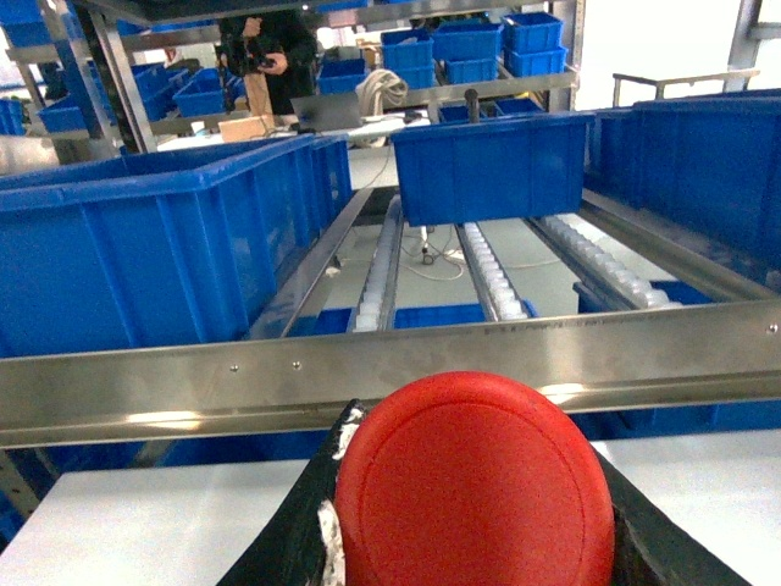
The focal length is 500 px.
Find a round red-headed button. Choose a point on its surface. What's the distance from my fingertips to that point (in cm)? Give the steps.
Where the fingertips would meet: at (443, 419), depth ≈ 10.0 cm
Round red-headed button: at (475, 482), depth ≈ 6.7 cm
Forward = object depth − fingertip depth = 6.7 − 10.0 = -3.3 cm
Right of the fingertips ≈ 0.1 cm
Down from the fingertips ≈ 0.1 cm
Distance = √(forward² + right² + down²) = √((-3.3)² + 0.1² + 0.1²) = 3.3 cm
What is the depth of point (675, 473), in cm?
49.1
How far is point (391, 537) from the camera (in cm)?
6.7
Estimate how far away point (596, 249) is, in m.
0.682
